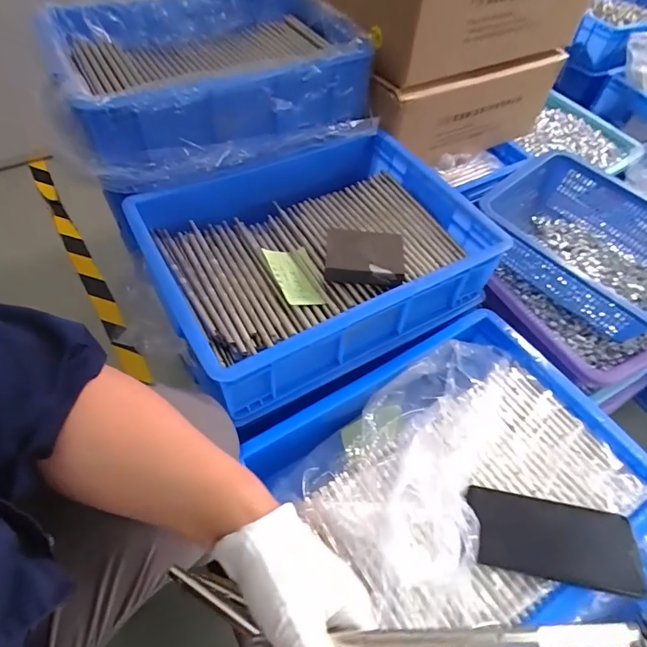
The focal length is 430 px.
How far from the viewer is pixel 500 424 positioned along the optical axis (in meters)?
0.519

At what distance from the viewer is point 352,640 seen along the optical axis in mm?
237

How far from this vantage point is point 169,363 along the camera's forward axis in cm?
57.0

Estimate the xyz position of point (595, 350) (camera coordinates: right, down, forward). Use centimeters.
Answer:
(40.4, 3.9, 64.5)

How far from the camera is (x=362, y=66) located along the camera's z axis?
60.0cm

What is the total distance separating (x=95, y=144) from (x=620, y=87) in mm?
1197

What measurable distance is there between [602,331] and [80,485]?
2.231 ft

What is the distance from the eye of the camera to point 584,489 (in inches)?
18.88

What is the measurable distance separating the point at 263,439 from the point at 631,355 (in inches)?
21.31

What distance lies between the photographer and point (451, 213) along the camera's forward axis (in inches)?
23.60

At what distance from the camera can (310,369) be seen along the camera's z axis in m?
0.520

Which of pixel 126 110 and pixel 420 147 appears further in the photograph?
pixel 420 147

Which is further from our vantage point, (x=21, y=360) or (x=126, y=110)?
(x=126, y=110)

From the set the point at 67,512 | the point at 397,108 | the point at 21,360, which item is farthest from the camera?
the point at 397,108

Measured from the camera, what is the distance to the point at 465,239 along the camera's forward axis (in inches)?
23.56

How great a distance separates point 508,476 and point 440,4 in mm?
582

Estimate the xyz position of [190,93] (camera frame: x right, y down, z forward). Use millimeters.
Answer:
(-150, -261, 489)

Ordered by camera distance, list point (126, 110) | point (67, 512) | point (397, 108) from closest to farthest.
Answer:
point (67, 512) → point (126, 110) → point (397, 108)

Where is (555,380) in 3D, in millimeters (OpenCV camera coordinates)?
(305, 75, 570)

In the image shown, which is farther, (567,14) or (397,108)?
(567,14)

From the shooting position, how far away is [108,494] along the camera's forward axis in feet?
0.972

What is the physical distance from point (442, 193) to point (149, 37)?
0.503 meters

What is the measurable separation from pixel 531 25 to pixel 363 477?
2.310 feet
